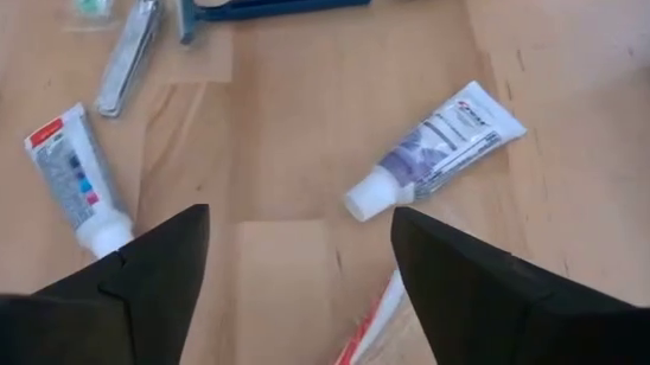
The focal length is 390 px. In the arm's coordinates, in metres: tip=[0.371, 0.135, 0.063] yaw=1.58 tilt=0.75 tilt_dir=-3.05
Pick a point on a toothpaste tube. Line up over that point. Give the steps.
Toothpaste tube: at (441, 152)
Where the gripper would land: (306, 255)
Offset right in the picture ~ 0.062 m
Offset up in the picture ~ 0.043 m
Picture right, in the arm's axes = (cos(yaw), sin(yaw)) = (cos(1.58), sin(1.58)) = (-0.009, 1.000)
Picture up, in the arm's axes = (-sin(yaw), cos(yaw)) = (-1.000, -0.009)
Move = offset right * picture right + offset up * picture up = 0.062 * (-0.009, 1.000) + 0.043 * (-1.000, -0.009) = (-0.044, 0.062) m
New position = tip + move = (0.371, 0.135) + (-0.044, 0.062) = (0.327, 0.197) m
Distance to move = sqrt((-0.044)**2 + 0.062**2) = 0.076 m
Lined up before moving (within 0.02 m)? 0.076 >= 0.02, so no
